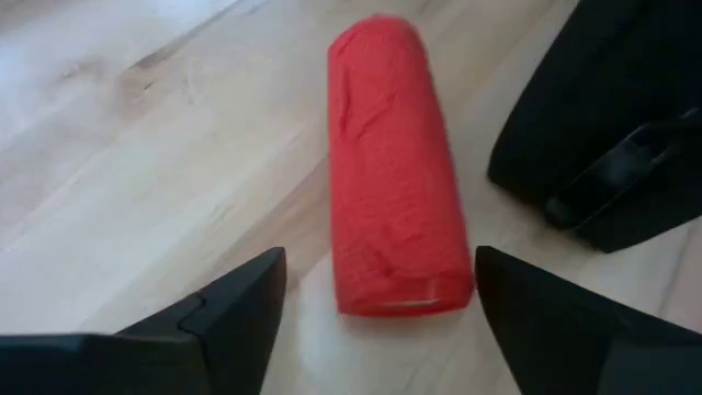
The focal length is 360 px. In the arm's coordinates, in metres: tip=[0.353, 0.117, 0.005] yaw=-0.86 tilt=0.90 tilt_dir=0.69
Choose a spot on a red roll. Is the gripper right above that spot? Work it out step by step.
Red roll: at (391, 175)
Where the gripper would land: (386, 262)
Gap right in the image ≈ 0.001 m
Gap up in the image ≈ 0.021 m
Image right, in the arm's axes = (cos(yaw), sin(yaw)) = (cos(-0.86), sin(-0.86)) = (0.652, -0.758)
Image up, in the arm's axes = (-sin(yaw), cos(yaw)) = (0.758, 0.652)
Move = gap right × image right + gap up × image up = 0.001 × (0.652, -0.758) + 0.021 × (0.758, 0.652) = (0.017, 0.013) m
Target = tip + move = (0.353, 0.117) + (0.017, 0.013) = (0.370, 0.130) m
Distance to move = √(0.017² + 0.013²) = 0.021 m
Lined up (within 0.02 m)? 0.021 ≥ 0.02, so no
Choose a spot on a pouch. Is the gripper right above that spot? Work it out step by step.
Pouch: at (614, 121)
Where the gripper would land: (386, 262)
Gap right in the image ≈ 0.058 m
Gap up in the image ≈ 0.024 m
Image right, in the arm's axes = (cos(yaw), sin(yaw)) = (cos(-0.86), sin(-0.86)) = (0.652, -0.758)
Image up, in the arm's axes = (-sin(yaw), cos(yaw)) = (0.758, 0.652)
Move = gap right × image right + gap up × image up = 0.058 × (0.652, -0.758) + 0.024 × (0.758, 0.652) = (0.056, -0.028) m
Target = tip + move = (0.353, 0.117) + (0.056, -0.028) = (0.409, 0.089) m
Distance to move = √(0.056² + (-0.028)²) = 0.063 m
Lined up (within 0.02 m)? 0.063 ≥ 0.02, so no
